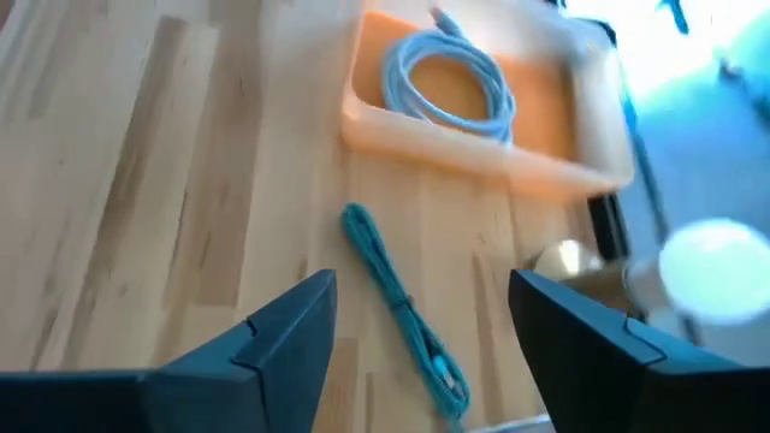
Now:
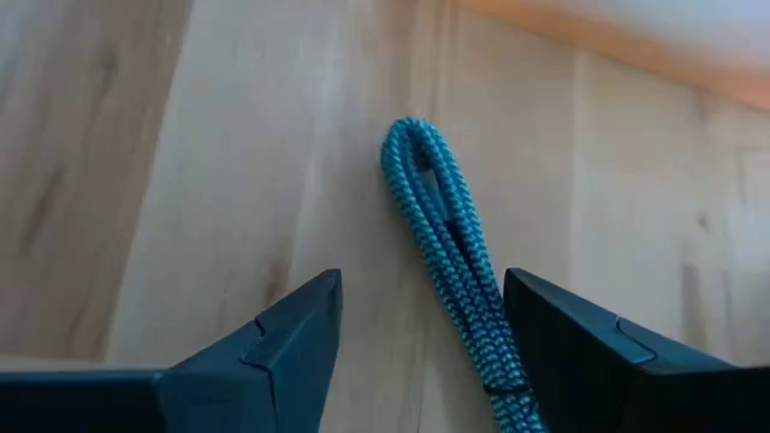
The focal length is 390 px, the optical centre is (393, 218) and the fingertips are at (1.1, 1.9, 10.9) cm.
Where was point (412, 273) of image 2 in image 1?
[355, 268]
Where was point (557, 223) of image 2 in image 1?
[417, 245]
